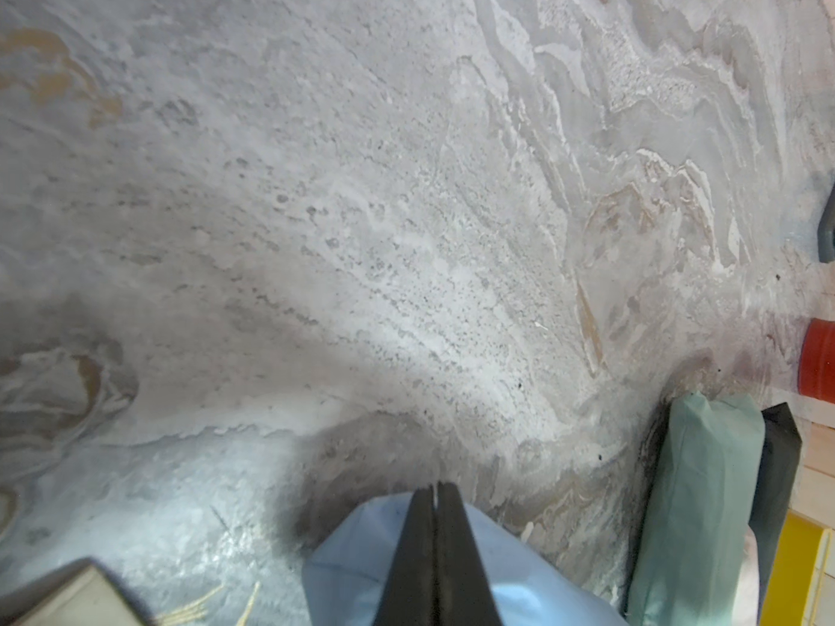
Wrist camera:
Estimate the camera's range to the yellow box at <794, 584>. It's about 462 millimetres away.
